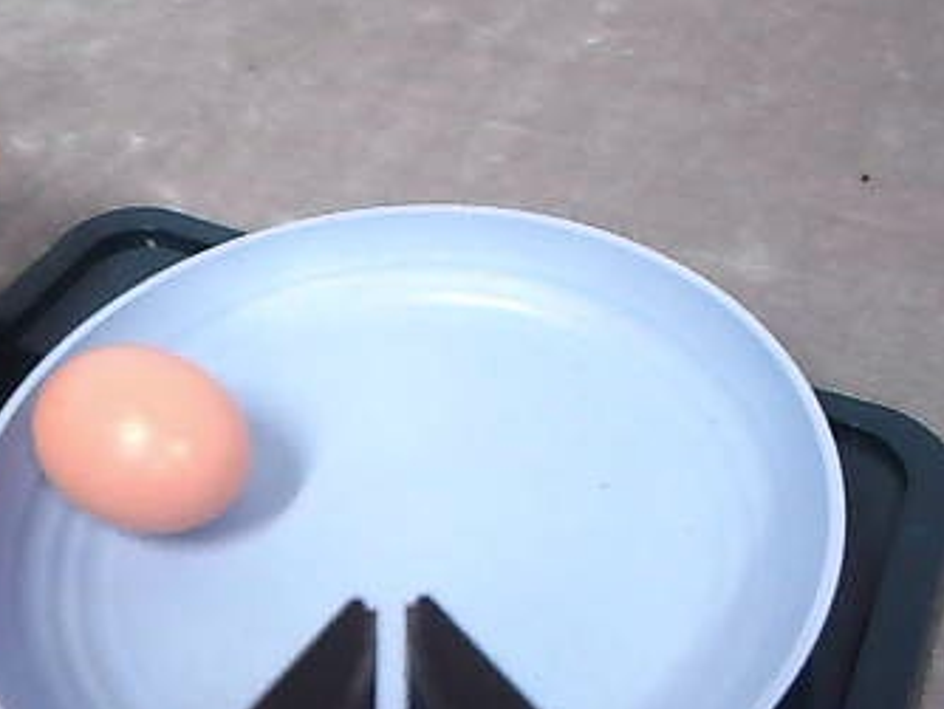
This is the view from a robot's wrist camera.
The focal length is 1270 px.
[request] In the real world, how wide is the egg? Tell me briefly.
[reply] Edge to edge, the egg spans 50 millimeters.
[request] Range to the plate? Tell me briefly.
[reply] Looking through the camera, the plate is about 329 millimeters away.
